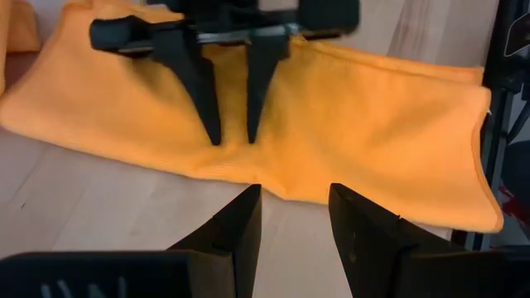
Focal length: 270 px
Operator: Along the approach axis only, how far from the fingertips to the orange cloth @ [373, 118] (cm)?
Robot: about 13 centimeters
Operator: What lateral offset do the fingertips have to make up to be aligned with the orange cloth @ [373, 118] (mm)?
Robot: right: 82 millimeters
